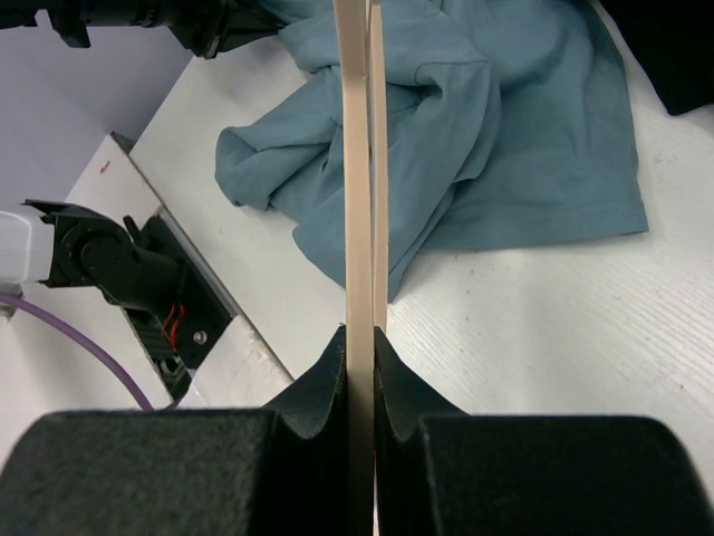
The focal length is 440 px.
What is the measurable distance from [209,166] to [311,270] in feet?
0.70

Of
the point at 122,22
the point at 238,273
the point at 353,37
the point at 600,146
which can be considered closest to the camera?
the point at 353,37

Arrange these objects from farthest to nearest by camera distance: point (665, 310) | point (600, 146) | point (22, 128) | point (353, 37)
point (22, 128) → point (600, 146) → point (665, 310) → point (353, 37)

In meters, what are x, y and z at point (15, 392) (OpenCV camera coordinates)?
(-0.493, 0.165, 0.609)

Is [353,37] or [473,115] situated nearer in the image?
[353,37]

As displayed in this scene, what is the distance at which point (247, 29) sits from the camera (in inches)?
17.13

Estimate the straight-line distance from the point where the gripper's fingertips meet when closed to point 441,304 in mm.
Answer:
203

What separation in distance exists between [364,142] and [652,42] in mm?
300

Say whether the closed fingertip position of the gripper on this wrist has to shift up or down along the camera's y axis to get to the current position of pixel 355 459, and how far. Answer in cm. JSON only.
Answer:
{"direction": "down", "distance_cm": 2.4}

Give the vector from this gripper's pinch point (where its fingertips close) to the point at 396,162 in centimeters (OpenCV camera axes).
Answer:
(2.3, -9.7, 15.9)

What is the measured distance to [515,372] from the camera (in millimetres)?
307

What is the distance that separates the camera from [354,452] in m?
0.10

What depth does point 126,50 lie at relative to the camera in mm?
575

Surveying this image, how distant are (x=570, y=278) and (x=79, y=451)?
1.035 ft

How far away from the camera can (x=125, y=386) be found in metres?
0.50

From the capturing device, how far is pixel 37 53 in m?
0.52

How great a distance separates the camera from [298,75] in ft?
1.56

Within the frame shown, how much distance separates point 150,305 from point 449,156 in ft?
1.11

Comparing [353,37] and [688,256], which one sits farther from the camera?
[688,256]

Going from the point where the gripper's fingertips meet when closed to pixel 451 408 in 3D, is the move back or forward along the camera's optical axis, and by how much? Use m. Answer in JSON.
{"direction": "back", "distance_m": 0.065}

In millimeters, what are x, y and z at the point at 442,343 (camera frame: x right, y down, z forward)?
(58, 52, 337)

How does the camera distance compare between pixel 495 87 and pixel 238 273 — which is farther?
pixel 238 273

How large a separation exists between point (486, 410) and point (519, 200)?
0.15 m

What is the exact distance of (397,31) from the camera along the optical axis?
13.40 inches

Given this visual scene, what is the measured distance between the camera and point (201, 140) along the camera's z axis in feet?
1.76

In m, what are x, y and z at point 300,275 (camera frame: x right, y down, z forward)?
(-0.062, 0.000, 0.417)

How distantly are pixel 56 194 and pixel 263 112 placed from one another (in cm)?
37.1
